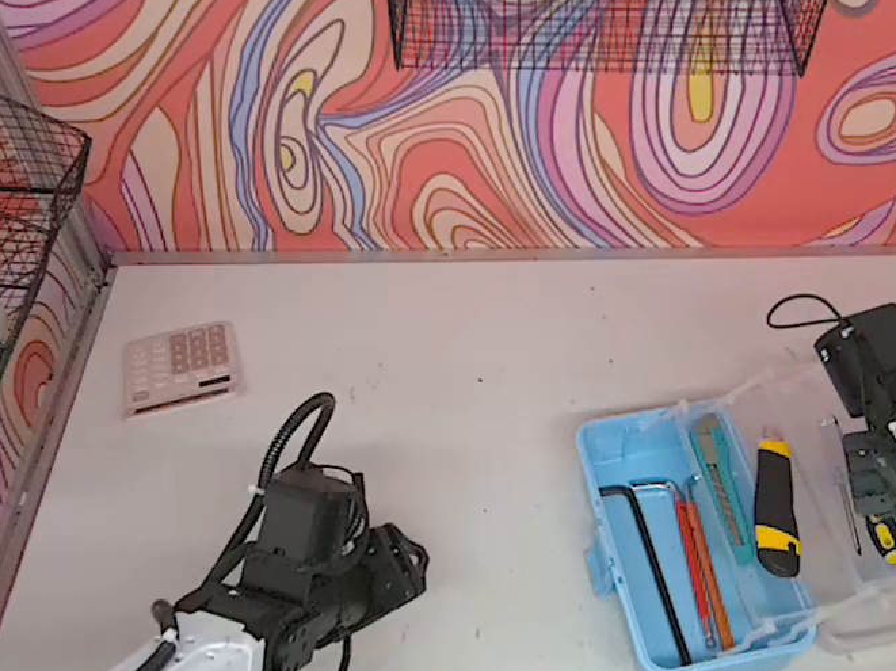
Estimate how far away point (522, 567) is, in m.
0.969
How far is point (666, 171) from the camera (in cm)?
120.3
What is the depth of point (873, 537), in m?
0.852
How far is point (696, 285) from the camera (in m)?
1.230
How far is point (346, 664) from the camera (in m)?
0.782
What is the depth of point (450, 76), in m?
1.097
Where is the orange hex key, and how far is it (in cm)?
(717, 602), 93.6 cm
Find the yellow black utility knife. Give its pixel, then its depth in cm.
(778, 551), 88.6 cm
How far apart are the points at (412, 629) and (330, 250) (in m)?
0.533
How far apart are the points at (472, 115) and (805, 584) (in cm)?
62.2
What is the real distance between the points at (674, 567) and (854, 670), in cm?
18.6
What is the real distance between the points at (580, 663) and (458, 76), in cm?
63.1
